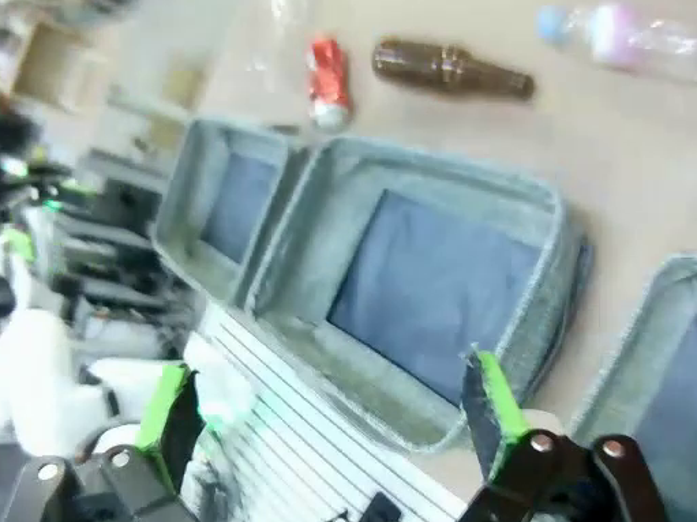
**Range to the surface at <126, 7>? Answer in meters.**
Looks like 4.143 meters.

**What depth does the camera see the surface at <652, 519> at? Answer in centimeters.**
The camera is 7.4 centimeters from the surface at <652, 519>.

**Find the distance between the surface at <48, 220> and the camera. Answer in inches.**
Estimated at 75.7 inches.

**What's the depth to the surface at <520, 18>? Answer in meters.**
The camera is 0.472 meters from the surface at <520, 18>.

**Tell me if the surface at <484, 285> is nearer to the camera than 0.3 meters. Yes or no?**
No

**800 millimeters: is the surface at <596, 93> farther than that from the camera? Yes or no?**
No

